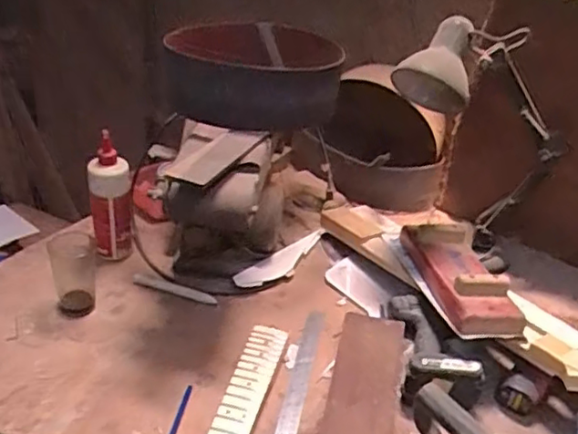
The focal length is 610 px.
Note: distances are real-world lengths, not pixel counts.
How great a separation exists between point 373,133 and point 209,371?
2.059 ft

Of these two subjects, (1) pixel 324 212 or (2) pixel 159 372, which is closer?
(2) pixel 159 372

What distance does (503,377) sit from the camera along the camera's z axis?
914 mm

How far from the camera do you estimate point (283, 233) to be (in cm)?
117.4

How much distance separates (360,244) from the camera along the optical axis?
3.693 feet

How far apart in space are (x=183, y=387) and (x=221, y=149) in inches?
13.50

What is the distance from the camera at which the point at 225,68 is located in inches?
35.63

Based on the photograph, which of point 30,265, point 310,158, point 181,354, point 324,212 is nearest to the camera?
point 181,354

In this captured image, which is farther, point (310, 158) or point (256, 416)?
point (310, 158)

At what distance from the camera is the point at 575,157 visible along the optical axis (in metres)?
1.023

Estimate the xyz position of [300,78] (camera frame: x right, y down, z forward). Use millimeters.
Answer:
(18, -215, 956)

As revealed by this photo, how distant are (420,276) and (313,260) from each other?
0.208 meters

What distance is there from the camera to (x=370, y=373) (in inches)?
35.20

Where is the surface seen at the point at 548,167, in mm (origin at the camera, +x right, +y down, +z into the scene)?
(442, -85, 1047)

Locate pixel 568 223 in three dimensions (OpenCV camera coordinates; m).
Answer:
(0.491, 0.012, 1.079)

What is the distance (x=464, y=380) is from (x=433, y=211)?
1.615ft

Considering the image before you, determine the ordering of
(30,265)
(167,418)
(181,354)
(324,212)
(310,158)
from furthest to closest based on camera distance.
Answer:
(310,158) → (324,212) → (30,265) → (181,354) → (167,418)

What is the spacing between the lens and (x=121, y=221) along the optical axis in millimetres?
1066

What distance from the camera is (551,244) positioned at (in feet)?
3.631

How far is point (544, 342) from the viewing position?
2.833 feet

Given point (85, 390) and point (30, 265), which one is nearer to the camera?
point (85, 390)

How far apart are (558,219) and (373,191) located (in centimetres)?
36.6

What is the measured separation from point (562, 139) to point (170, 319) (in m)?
0.710
